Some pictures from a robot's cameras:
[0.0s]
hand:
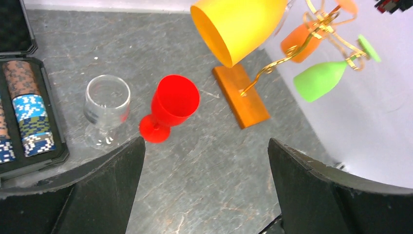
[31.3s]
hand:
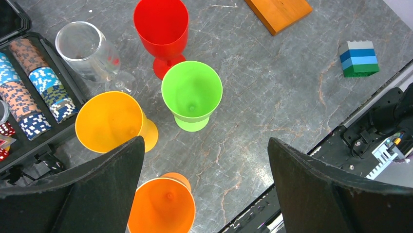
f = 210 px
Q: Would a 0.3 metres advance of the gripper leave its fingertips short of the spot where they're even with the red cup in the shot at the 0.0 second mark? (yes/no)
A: no
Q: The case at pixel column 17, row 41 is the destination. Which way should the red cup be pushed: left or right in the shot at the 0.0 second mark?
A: left
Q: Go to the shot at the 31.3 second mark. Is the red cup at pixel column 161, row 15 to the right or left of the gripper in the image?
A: left
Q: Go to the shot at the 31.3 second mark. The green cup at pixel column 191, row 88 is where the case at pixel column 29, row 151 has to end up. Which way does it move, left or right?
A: right
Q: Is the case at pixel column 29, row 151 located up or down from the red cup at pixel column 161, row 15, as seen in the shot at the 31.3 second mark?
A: down
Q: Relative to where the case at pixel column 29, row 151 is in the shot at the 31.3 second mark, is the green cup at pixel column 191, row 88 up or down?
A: up
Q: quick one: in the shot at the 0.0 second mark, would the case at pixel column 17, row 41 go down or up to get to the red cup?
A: down
